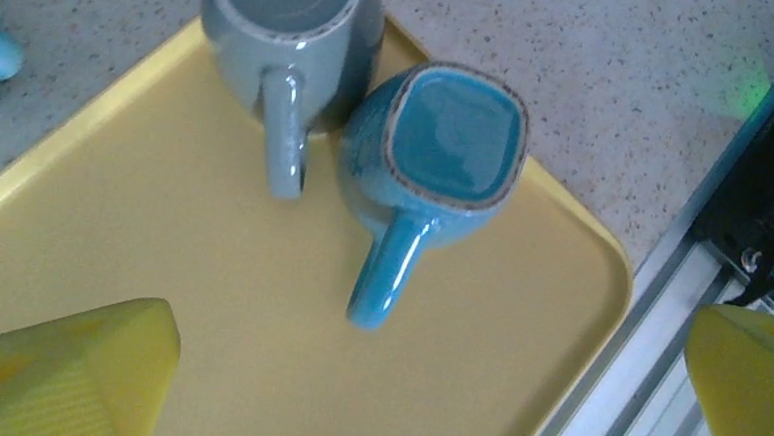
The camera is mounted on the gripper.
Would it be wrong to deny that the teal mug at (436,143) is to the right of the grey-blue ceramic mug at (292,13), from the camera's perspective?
yes

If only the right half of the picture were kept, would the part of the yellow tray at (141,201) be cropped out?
yes

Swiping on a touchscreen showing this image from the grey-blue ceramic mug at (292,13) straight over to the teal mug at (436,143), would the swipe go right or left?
right

